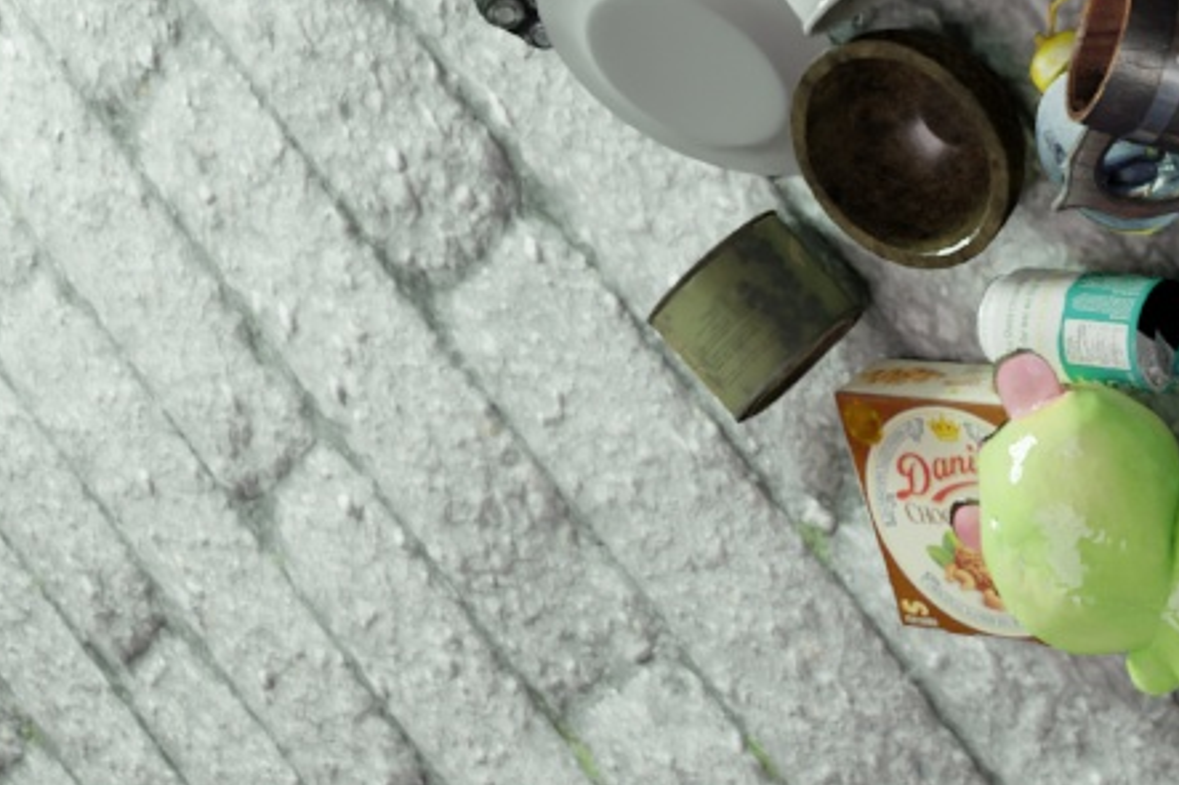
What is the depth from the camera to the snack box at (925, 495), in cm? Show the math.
Opposite edges: (917, 361), (946, 632)
True size parallel to the image plane ≈ 14.2 cm
Size in pixels = √((946 - 917)² + (632 - 361)²) = 273 px
Focal length ≈ 2440 px
Distance from the camera = focal length · true size / size in pixels = 2440 · 14.2 / 273 = 126.9 cm
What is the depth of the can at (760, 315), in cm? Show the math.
Opposite edges: (690, 374), (830, 241)
True size parallel to the image plane ≈ 10.1 cm
Size in pixels = √((830 - 690)² + (374 - 241)²) = 193 px
Distance from the camera = focal length · true size / size in pixels = 2440 · 10.1 / 193 = 127.7 cm
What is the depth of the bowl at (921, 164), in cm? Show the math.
Opposite edges: (910, 30), (910, 268)
True size parallel to the image plane ≈ 11.5 cm
Size in pixels = 268 - 30 = 238 px
Distance from the camera = focal length · true size / size in pixels = 2440 · 11.5 / 238 = 117.9 cm
